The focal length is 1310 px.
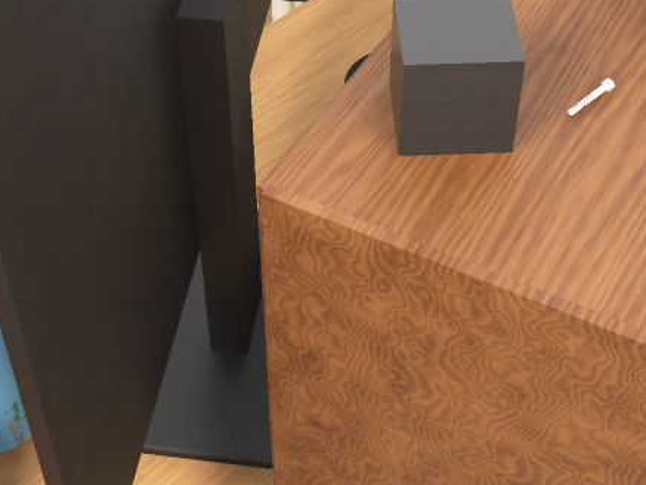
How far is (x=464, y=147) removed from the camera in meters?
0.54

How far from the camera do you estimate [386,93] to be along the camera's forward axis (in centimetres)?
56.5

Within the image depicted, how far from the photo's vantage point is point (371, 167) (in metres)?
0.53

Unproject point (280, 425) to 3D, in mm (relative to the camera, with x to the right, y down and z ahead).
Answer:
(-21, 88, 631)

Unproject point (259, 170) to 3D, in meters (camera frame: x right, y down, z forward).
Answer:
(-0.049, -0.055, 1.005)

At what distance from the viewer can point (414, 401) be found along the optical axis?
562 millimetres

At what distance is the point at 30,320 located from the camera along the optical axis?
493mm

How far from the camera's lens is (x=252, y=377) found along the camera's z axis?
0.85 meters

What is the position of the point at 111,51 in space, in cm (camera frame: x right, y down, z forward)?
(-9.1, -8.3, 56.8)

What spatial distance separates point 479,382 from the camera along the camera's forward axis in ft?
1.74

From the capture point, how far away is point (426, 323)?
0.52 m

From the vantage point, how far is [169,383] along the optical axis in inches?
33.47
